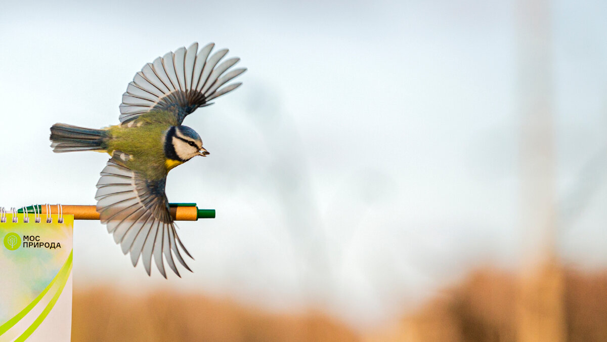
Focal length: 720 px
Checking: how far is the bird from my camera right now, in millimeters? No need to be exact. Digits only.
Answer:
532
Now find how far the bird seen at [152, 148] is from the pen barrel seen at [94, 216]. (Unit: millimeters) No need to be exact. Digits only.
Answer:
65
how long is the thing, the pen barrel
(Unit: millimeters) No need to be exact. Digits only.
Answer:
137
